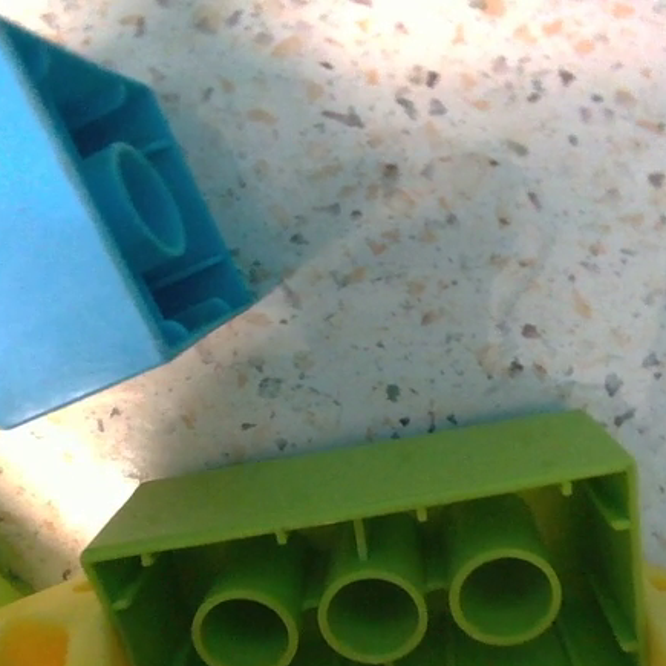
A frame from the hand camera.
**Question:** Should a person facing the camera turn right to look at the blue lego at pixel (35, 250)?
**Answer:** Yes

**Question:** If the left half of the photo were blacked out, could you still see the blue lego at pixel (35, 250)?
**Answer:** No

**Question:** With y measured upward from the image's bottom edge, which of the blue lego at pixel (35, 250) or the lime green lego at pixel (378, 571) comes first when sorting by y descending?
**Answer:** The blue lego

